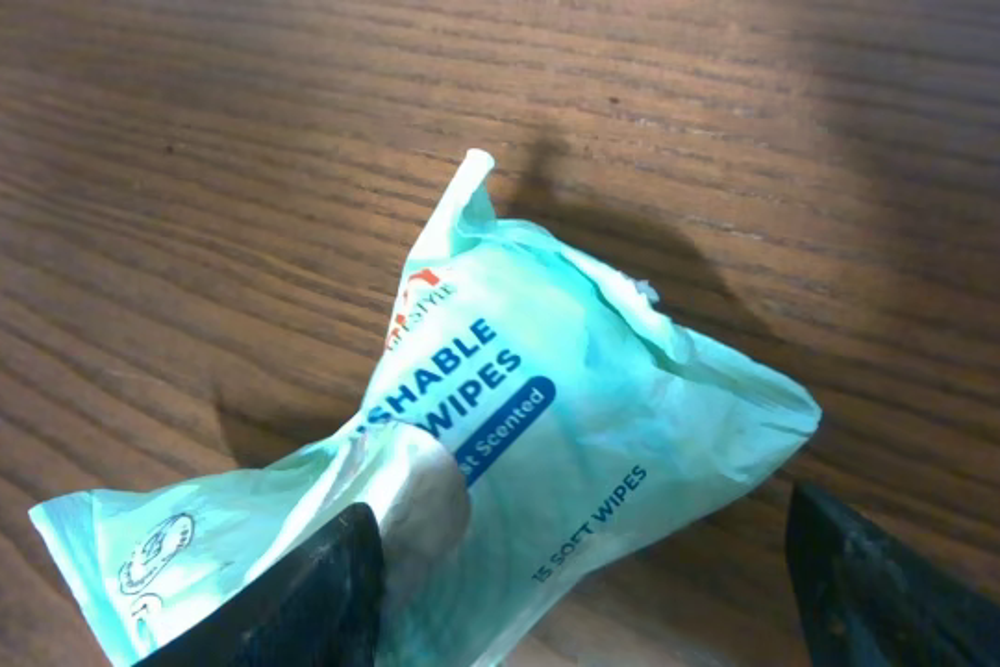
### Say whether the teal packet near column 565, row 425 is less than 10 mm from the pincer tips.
no

